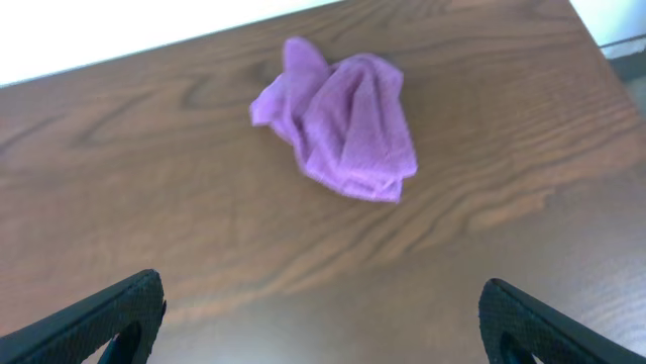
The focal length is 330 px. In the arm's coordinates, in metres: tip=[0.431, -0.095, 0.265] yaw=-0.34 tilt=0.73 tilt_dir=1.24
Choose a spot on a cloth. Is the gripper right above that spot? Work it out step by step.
Cloth: at (328, 106)
Going straight down, the gripper lands at: (322, 287)
Offset right in the picture ≈ 0.006 m
Offset up in the picture ≈ 0.182 m
Picture right, in the arm's axes = (cos(yaw), sin(yaw)) = (cos(-0.34), sin(-0.34)) = (0.943, -0.333)
Picture up, in the arm's axes = (-sin(yaw), cos(yaw)) = (0.333, 0.943)
Move = offset right * picture right + offset up * picture up = 0.006 * (0.943, -0.333) + 0.182 * (0.333, 0.943) = (0.066, 0.170) m
Target = tip + move = (0.431, -0.095) + (0.066, 0.170) = (0.497, 0.075) m
Length of the move = sqrt(0.066^2 + 0.170^2) = 0.182 m
Lined up (within 0.02 m)? 0.182 >= 0.02, so no
